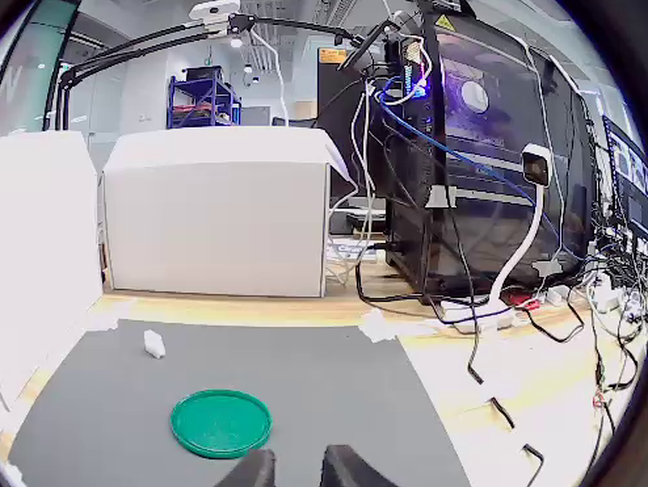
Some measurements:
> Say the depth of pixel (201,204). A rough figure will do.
around 489 mm
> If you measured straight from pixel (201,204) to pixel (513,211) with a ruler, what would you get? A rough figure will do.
around 477 mm
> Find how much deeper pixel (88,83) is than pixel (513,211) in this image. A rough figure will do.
around 2096 mm
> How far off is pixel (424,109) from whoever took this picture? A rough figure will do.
around 480 mm
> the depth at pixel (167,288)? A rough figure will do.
around 524 mm
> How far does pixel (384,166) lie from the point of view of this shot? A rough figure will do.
around 635 mm
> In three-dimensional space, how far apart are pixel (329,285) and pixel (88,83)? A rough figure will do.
around 3581 mm
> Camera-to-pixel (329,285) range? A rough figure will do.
around 592 mm
